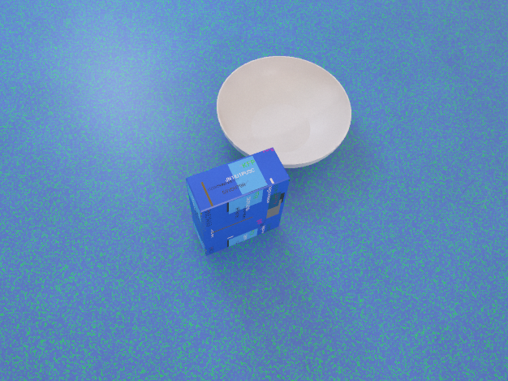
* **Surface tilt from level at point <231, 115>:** 38 deg
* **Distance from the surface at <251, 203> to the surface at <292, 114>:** 0.147m
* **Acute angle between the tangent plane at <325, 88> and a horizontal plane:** 52 deg
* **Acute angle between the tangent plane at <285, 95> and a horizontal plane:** 28 deg
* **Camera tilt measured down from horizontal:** 62 deg
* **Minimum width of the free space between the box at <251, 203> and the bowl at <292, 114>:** 0.017m
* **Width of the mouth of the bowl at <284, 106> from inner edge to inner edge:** 0.115m
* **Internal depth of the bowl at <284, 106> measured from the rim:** 0.031m
